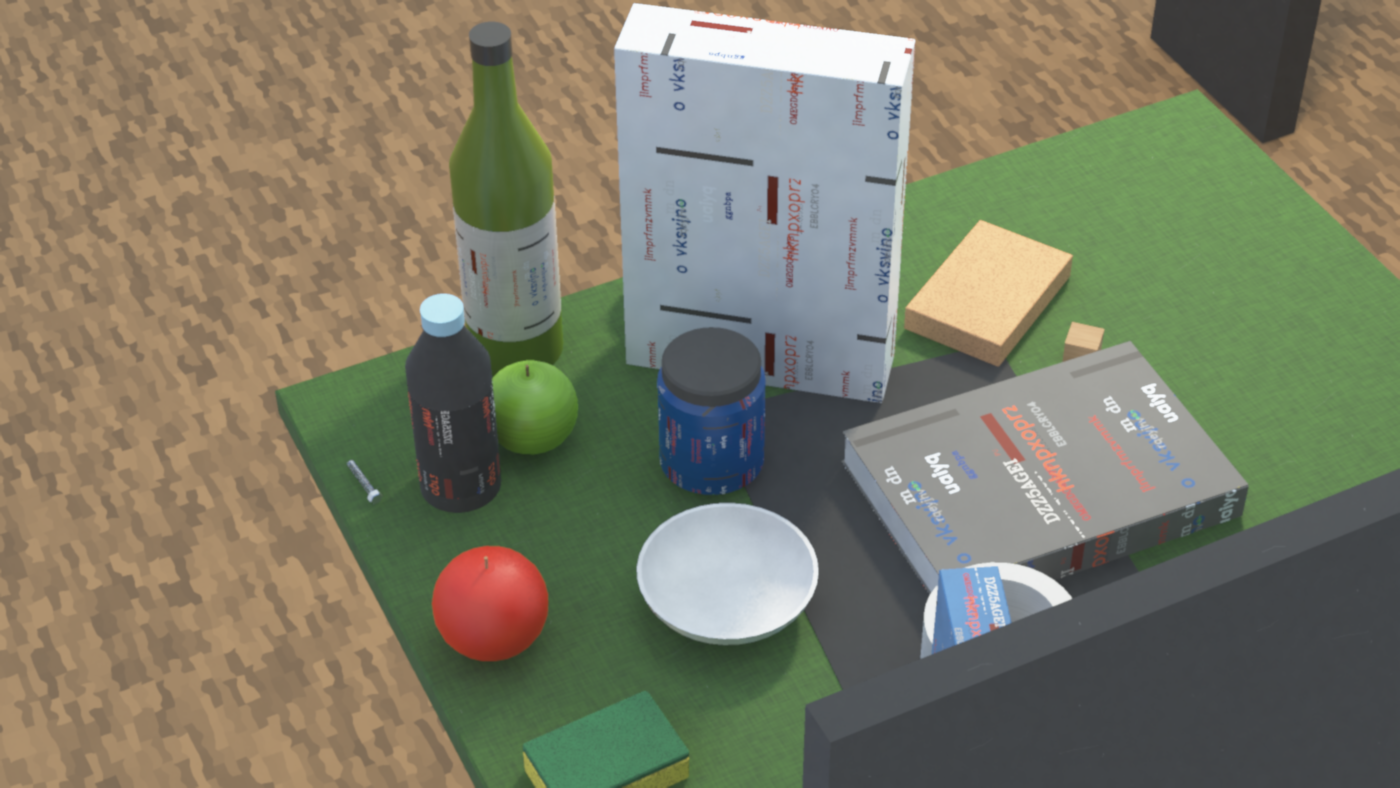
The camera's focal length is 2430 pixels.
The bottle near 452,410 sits 5.7 feet from the camera.
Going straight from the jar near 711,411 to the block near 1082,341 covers 1.1 feet.
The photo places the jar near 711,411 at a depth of 5.7 feet.
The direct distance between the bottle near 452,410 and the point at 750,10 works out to 6.9 feet.
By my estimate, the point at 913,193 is 6.8 feet from the camera.
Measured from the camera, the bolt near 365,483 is 5.9 feet away.
